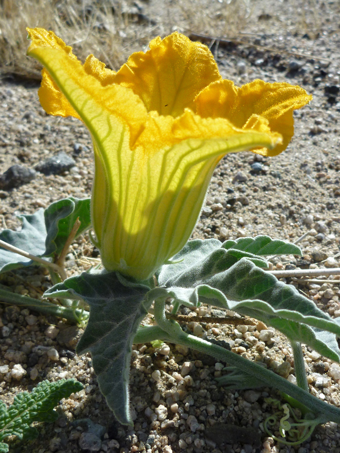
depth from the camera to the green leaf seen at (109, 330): 22.8 cm
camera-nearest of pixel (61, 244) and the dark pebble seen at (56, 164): pixel (61, 244)
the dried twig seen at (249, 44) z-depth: 52.0 cm
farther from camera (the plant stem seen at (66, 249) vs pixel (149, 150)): the plant stem seen at (66, 249)
